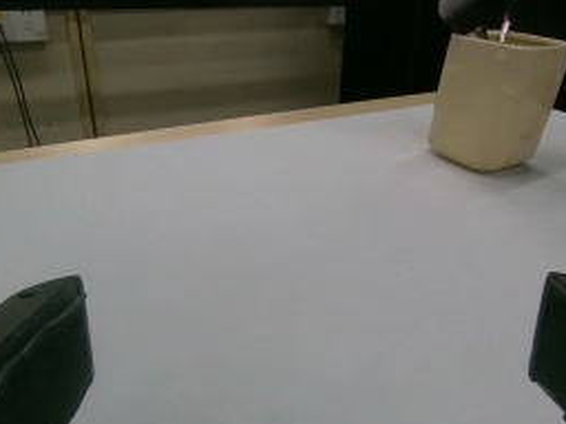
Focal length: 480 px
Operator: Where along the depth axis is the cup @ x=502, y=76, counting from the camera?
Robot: 0.389 metres
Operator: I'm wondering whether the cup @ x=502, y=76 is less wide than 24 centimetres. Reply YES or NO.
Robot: YES
